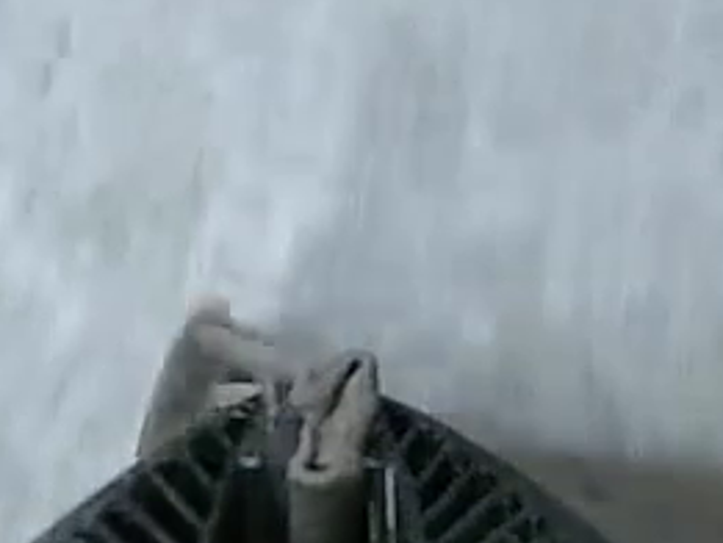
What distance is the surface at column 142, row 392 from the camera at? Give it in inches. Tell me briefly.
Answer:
Depth: 9.8 in.
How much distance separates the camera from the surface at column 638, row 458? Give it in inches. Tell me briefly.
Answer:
9.6 in.
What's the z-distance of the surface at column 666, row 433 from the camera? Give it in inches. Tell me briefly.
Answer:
Depth: 9.7 in.
